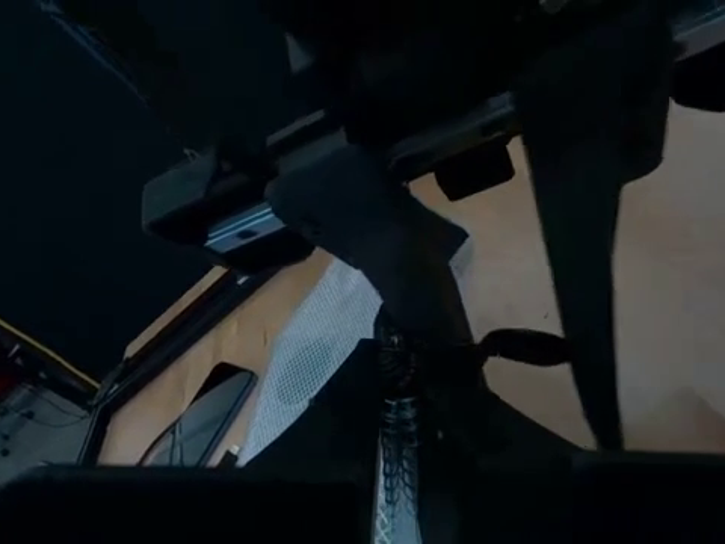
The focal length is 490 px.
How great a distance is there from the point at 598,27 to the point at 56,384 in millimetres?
3427

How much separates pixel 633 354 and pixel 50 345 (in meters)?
1.62

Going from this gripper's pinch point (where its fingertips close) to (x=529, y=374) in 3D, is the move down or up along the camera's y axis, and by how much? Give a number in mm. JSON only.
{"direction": "down", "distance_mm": 40}

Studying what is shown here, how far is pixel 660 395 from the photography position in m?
0.24

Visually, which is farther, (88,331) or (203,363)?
(88,331)

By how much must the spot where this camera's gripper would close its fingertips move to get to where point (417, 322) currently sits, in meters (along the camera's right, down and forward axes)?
(0.009, -0.008, 0.008)

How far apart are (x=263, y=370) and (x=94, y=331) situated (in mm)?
1184

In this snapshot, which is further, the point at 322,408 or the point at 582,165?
the point at 582,165

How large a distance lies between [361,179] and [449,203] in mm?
357

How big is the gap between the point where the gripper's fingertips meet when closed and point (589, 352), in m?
0.04

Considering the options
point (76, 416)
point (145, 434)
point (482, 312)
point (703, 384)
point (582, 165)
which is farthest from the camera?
point (76, 416)

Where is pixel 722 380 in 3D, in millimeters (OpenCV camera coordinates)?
(161, 49, 227)

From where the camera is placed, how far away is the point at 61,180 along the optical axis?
3.914 feet

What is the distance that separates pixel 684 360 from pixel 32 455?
4.18 metres

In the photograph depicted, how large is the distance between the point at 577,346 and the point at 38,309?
1.61m

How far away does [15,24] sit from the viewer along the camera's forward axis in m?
1.02

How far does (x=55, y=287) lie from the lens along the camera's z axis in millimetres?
1341

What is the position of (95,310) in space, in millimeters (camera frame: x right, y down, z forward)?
(-790, 114, 1396)

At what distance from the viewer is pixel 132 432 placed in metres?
0.59

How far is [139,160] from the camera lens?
3.946 feet

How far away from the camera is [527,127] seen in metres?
0.11

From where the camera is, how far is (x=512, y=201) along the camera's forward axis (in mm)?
406

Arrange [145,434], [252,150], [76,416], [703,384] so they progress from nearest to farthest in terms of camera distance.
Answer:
[252,150] → [703,384] → [145,434] → [76,416]

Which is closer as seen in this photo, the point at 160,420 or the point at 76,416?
the point at 160,420

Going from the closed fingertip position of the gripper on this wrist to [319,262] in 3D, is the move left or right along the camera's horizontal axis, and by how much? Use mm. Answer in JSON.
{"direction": "left", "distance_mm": 54}

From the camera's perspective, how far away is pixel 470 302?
0.36 meters

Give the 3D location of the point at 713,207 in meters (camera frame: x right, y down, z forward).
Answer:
(0.198, -0.036, 0.286)
